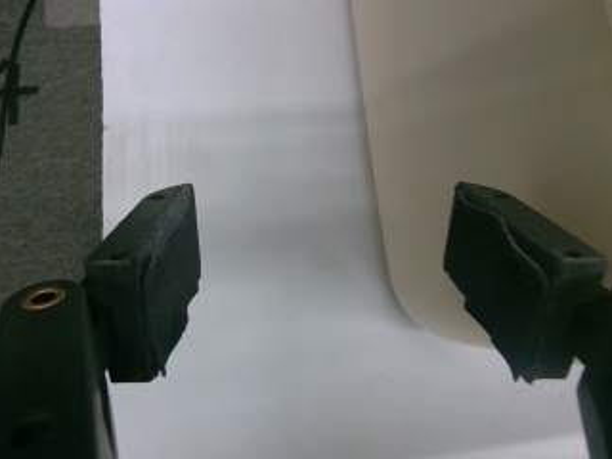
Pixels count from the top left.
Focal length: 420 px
How far off is pixel (121, 387) from pixel (94, 312)? Answer in cm.
12.2 cm.
the camera and pixel (94, 312) less than 10 cm apart? (Y/N)
Y.
Say which is nearer to the lens: pixel (71, 81) or pixel (282, 440).
Pixel (282, 440).
Looking at this photo, what's the depth of pixel (377, 182)? Answer in cm.
20.7 cm.
Please tell me the depth of pixel (29, 152) as seen from the camera. Answer in cm.
81.9 cm.
